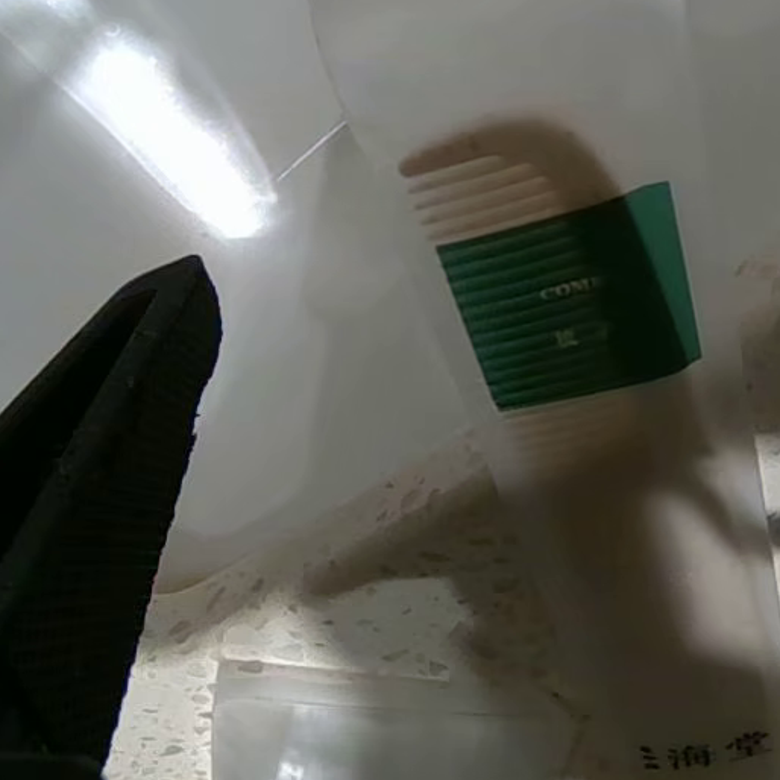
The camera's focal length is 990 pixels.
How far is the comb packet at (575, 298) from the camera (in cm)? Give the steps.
Physical size ≈ 3.9 cm
Edges: (428, 324), (727, 273)
Size in pixels = √((727 − 428)² + (324 − 273)²) = 303 px
Depth = focal length × physical size / size in pixels = 990 × 3.9 / 303 = 12.7 cm
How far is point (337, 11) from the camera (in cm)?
10.7
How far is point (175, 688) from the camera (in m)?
0.172
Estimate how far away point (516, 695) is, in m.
0.181
